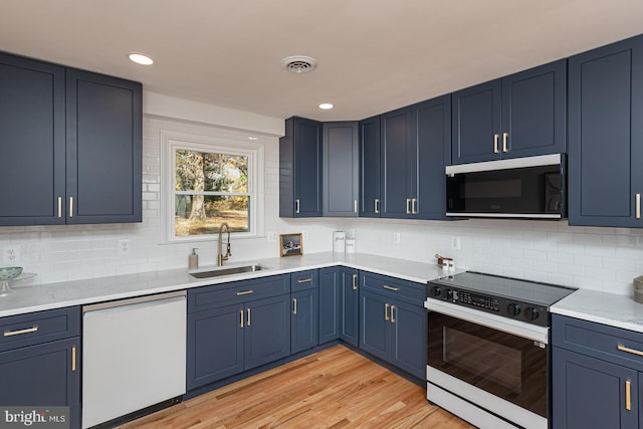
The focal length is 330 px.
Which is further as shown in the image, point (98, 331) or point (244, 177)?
point (244, 177)

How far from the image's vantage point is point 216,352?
102 inches

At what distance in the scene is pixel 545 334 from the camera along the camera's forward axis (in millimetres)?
1873

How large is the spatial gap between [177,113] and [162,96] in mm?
164

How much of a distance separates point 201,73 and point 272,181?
4.92 ft

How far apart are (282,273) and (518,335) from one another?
1.84m

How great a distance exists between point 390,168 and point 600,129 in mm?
1617

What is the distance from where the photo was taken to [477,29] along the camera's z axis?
1.71 meters

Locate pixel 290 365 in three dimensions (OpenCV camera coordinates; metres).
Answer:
(-0.29, 1.41, 3.04)

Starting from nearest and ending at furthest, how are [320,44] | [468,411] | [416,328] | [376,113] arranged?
1. [320,44]
2. [468,411]
3. [416,328]
4. [376,113]

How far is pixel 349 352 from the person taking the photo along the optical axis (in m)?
3.31

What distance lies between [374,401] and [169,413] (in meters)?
1.50

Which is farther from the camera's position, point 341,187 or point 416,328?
point 341,187

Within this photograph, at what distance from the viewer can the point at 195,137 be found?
3.08 metres

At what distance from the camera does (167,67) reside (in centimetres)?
219

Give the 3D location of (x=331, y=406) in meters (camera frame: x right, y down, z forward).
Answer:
(0.07, 1.43, 2.43)

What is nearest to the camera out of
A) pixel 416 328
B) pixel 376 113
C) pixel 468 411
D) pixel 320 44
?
pixel 320 44

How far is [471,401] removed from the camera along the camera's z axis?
2201 mm

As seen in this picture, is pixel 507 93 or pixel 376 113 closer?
pixel 507 93

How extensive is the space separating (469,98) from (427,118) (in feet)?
1.30

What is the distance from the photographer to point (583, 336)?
1763 mm

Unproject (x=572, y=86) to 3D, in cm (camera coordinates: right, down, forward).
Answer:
(157, -80, 204)

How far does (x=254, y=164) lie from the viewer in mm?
3520
